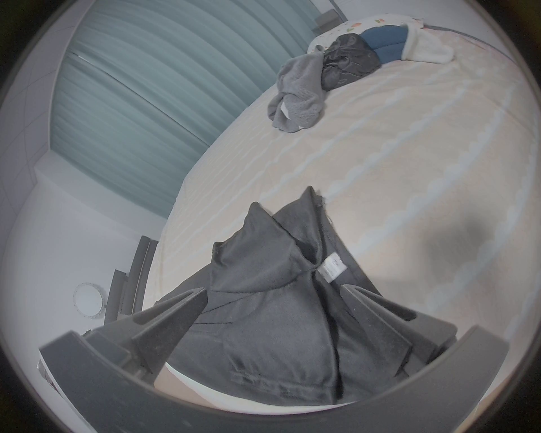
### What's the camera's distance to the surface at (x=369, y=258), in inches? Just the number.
4.6

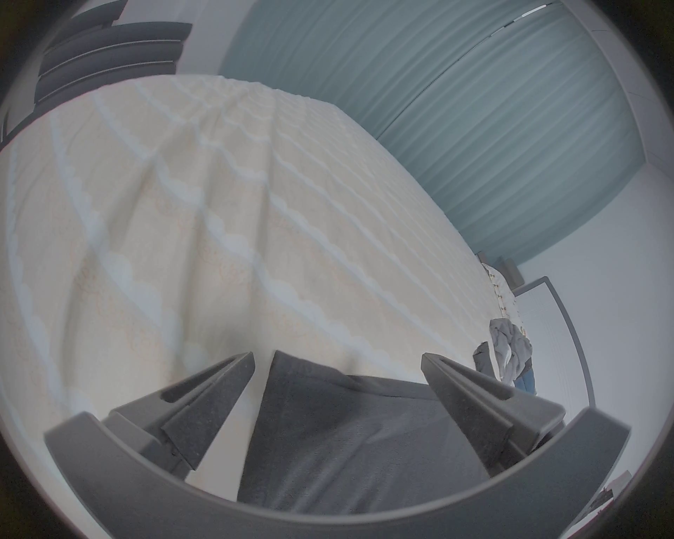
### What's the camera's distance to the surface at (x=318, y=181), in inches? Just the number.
9.9

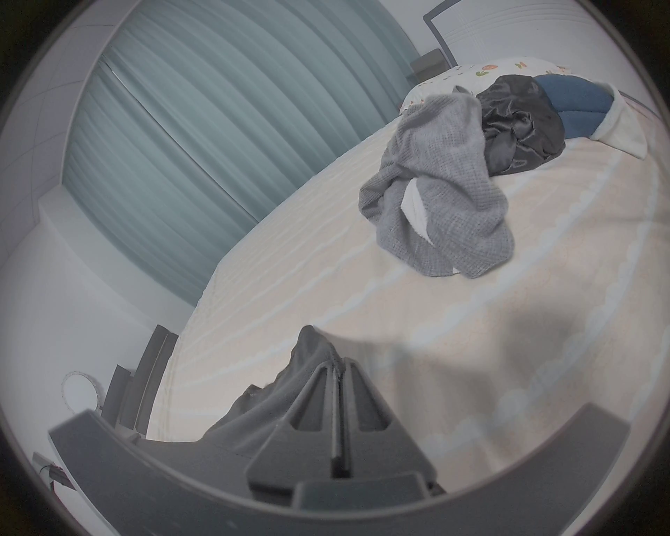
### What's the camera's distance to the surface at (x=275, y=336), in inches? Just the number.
9.8

